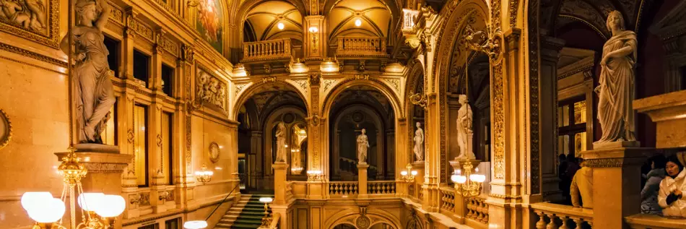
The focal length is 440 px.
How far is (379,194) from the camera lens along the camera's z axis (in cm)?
1858

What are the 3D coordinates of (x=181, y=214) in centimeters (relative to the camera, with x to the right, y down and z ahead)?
(-509, 314, 1389)

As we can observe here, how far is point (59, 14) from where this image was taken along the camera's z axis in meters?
9.09

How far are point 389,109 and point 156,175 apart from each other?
1505cm

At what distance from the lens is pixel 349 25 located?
23938 millimetres

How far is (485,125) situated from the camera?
1845cm

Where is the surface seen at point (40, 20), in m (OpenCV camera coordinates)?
(-5.92, -1.83, 8.61)

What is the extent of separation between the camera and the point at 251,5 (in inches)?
795

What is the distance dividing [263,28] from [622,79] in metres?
20.8

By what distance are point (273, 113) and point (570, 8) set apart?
19038 mm

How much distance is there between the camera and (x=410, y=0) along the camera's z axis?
17047mm

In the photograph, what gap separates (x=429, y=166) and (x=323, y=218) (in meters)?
7.28

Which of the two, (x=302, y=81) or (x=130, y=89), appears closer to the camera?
(x=130, y=89)

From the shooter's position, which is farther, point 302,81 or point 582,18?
point 302,81

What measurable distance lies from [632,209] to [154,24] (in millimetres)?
12351

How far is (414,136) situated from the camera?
17.1 m

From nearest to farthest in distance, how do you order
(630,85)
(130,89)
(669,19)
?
(630,85), (669,19), (130,89)

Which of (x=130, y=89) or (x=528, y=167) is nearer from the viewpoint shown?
(x=528, y=167)

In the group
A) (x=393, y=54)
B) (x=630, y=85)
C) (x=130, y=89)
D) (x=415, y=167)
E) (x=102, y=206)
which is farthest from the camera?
(x=393, y=54)

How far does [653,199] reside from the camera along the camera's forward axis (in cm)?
557

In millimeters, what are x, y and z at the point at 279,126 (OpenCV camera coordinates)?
(-2534, 492, 17672)

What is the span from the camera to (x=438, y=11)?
1163 centimetres

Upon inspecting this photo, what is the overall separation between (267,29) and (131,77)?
12.8 m
